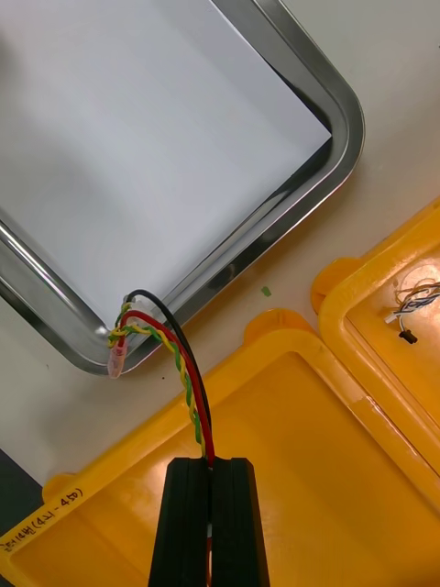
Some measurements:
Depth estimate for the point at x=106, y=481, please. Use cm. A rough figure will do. 25 centimetres.
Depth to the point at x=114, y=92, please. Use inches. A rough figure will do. 10 inches.
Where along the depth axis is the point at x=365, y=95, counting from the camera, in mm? 234 millimetres.
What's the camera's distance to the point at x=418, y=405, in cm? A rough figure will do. 28 centimetres.
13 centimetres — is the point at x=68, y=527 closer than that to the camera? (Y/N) N.
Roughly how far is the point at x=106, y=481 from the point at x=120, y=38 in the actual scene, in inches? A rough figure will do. 12 inches.
